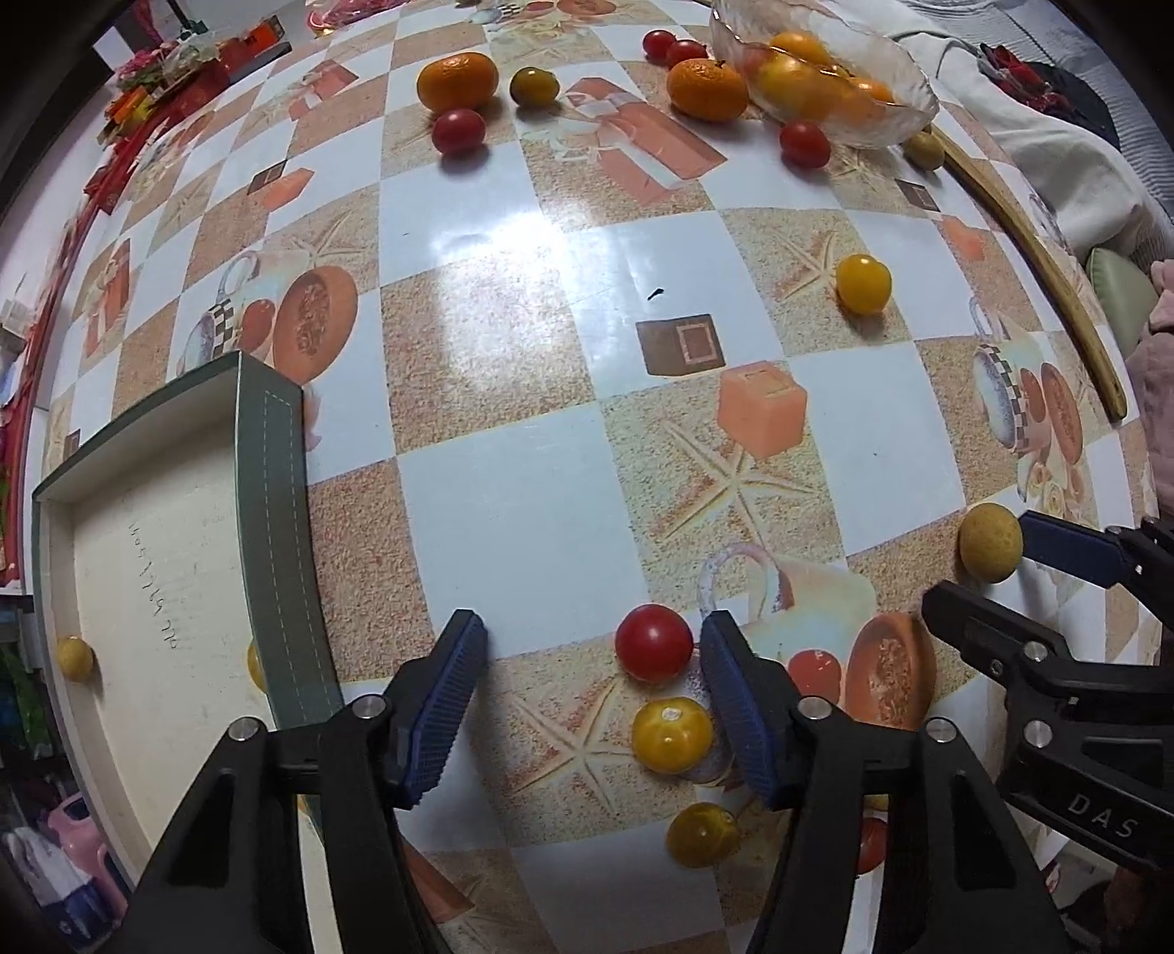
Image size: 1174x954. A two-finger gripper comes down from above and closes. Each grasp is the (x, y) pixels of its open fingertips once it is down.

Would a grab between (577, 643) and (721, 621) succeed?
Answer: Yes

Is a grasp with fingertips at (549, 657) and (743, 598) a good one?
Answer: Yes

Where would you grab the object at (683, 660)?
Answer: [[586, 680], [714, 597]]

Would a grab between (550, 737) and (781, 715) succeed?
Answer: Yes

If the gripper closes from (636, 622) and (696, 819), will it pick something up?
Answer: No

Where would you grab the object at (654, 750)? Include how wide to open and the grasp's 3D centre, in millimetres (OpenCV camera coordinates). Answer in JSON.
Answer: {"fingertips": [[597, 757], [741, 697]], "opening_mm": 45, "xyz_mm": [22, 65, 116]}

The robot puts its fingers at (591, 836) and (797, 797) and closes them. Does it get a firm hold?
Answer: Yes

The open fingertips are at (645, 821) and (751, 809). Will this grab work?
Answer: Yes

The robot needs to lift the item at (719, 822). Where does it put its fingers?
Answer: [[631, 847], [762, 798]]

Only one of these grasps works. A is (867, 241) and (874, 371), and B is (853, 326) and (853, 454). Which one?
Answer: A

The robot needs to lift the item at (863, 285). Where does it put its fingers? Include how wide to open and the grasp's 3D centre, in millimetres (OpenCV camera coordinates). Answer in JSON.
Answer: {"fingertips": [[812, 251], [899, 337]], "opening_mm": 45, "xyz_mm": [97, -76, 132]}

